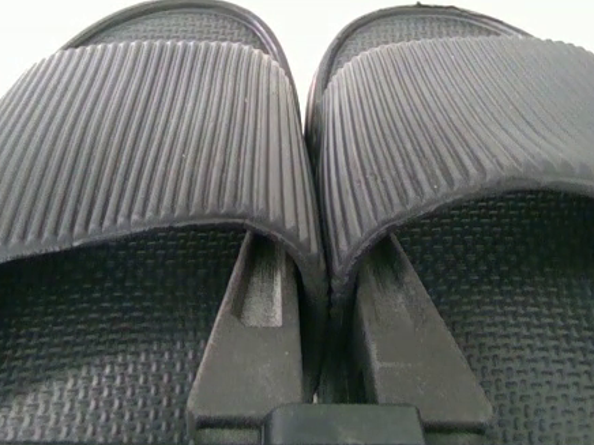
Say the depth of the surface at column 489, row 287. 11.6 cm
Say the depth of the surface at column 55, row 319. 9.9 cm
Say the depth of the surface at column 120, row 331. 10.2 cm
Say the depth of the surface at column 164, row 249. 11.3 cm
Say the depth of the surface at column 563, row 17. 32.6 cm
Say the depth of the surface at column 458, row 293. 11.4 cm
